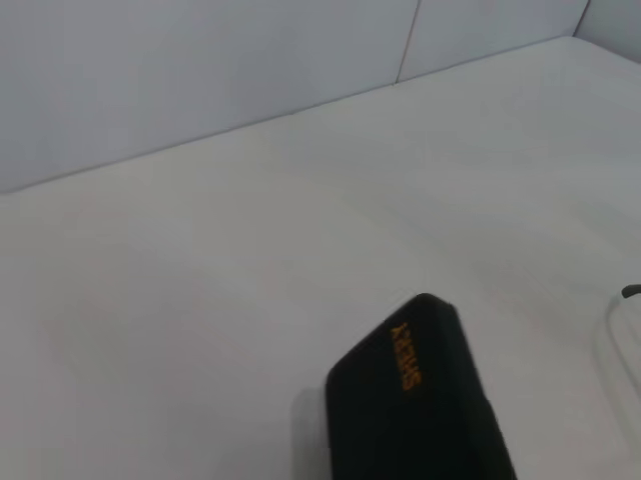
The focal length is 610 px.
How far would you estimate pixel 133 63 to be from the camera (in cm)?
36.8

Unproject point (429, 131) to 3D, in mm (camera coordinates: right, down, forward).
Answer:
(98, -95, 521)

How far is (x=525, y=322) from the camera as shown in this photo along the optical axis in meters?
0.353

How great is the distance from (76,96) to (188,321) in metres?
0.151

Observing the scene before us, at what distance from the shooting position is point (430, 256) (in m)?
0.384

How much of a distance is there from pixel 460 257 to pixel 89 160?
24.2 cm

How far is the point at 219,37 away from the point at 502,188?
0.235m

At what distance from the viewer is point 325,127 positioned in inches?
19.43

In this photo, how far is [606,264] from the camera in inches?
16.28

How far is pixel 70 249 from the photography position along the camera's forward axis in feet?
1.089

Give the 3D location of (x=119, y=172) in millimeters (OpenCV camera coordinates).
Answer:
(-125, -45, 394)

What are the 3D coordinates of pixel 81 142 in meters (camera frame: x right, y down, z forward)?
(-0.141, -0.061, 0.372)

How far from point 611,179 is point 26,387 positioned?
1.512ft

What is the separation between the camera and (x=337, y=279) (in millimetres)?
351

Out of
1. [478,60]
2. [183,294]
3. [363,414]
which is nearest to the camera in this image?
[363,414]

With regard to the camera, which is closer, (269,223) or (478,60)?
(269,223)

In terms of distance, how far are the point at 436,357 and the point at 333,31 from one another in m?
0.332

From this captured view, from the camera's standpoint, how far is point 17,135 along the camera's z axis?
0.341 m

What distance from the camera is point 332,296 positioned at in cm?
34.0

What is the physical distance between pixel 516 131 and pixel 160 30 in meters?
0.332

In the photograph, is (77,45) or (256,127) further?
(256,127)

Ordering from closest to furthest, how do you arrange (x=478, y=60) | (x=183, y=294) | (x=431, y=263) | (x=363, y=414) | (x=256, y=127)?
(x=363, y=414)
(x=183, y=294)
(x=431, y=263)
(x=256, y=127)
(x=478, y=60)
